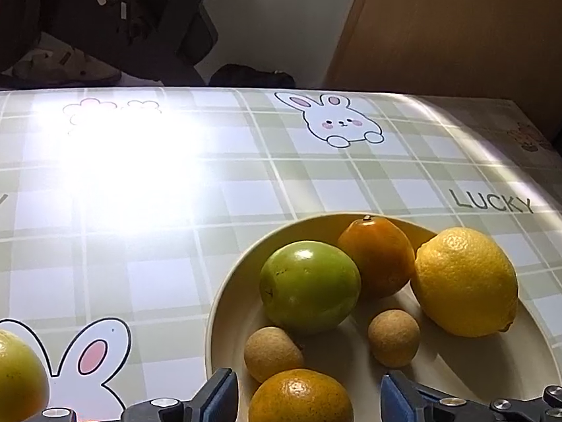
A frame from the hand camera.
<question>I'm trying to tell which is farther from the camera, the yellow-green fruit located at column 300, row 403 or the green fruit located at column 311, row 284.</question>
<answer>green fruit</answer>
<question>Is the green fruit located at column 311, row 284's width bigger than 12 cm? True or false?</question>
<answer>false</answer>
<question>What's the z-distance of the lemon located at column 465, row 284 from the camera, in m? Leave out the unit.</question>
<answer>0.242</answer>
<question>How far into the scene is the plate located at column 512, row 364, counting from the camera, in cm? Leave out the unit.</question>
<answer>26.3</answer>
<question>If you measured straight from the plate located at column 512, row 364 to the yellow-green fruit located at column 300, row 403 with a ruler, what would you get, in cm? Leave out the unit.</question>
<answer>14.5</answer>
